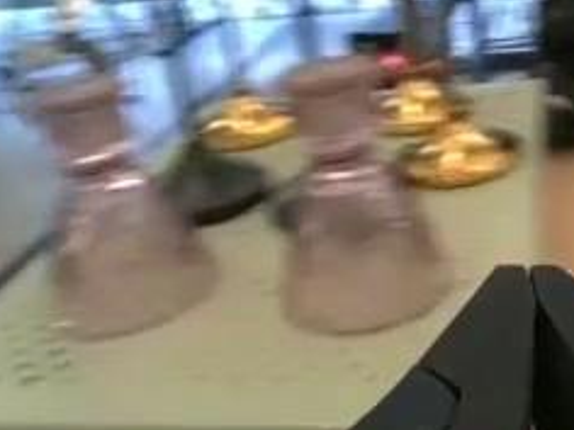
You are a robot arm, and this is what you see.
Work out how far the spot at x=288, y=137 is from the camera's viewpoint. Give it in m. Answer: Maybe 0.494 meters.
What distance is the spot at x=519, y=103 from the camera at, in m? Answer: Its depth is about 0.470 meters.
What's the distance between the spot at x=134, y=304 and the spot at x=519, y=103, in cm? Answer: About 26.4 centimeters, straight-line.
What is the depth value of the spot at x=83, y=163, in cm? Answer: Looks like 32.2 centimeters.
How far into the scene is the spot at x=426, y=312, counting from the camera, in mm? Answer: 298 millimeters or so.
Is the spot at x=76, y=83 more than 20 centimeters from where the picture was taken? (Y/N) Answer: Y
